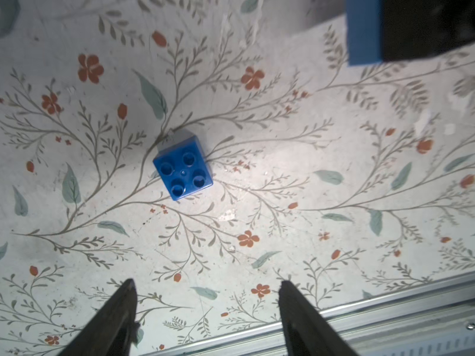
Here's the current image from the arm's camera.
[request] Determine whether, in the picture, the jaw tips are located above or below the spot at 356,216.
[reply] Below.
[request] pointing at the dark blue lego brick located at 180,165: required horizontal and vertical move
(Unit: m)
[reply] 0.022 m left; 0.036 m up.
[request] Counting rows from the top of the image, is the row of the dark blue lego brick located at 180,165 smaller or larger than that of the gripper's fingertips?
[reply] Smaller.
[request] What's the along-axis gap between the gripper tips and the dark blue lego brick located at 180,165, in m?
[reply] Roughly 0.059 m.
